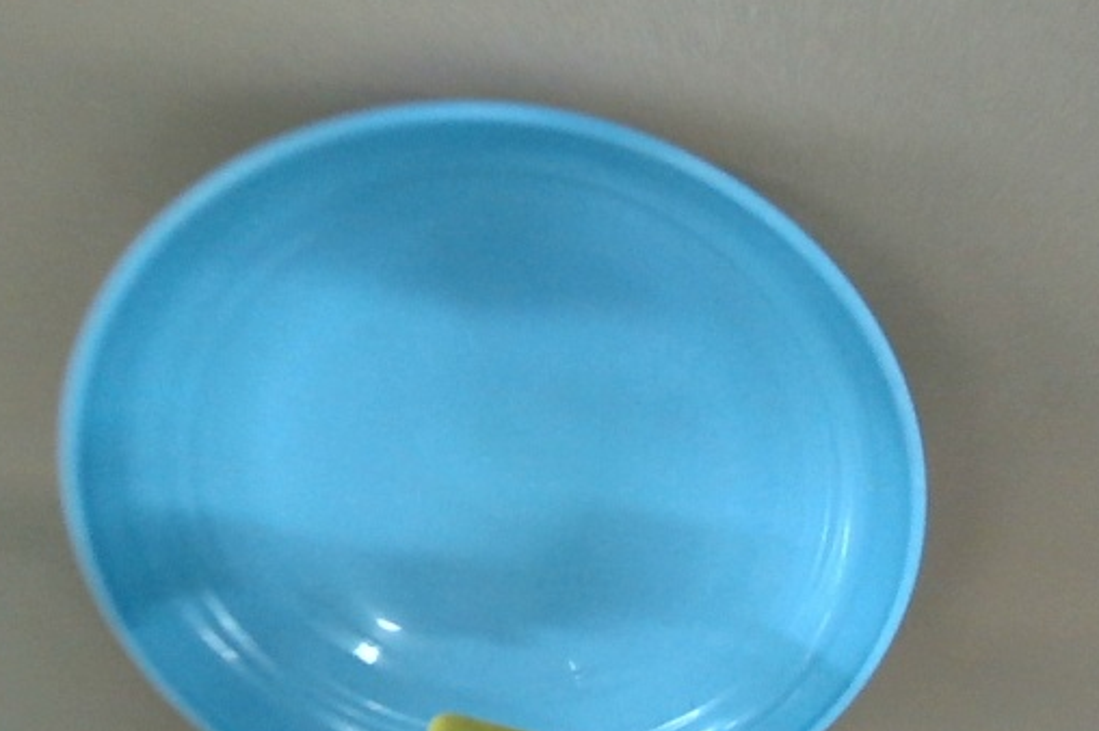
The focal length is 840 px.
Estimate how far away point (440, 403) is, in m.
0.201
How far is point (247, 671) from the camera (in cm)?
23.7
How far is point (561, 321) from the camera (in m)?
0.189
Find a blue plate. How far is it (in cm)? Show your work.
Pixel: (470, 407)
Opposite edges: (64, 430), (925, 492)
Size in the image = sqrt((925 - 64)^2 + (492 - 430)^2) = 863 px
Physical size: about 19.0 cm
Distance from the camera = focal length * physical size / size in the image = 840 * 19.0 / 863 = 18.5 cm
